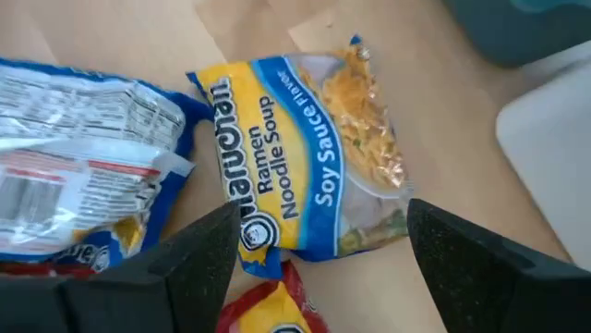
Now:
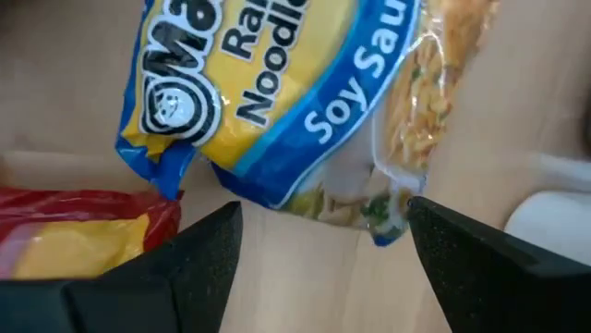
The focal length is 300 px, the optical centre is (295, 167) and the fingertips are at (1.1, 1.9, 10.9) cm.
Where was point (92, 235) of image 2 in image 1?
[264, 307]
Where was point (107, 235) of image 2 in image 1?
[271, 304]
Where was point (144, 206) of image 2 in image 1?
[276, 282]
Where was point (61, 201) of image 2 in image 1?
[238, 304]
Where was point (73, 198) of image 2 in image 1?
[242, 300]
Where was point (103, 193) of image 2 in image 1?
[254, 289]
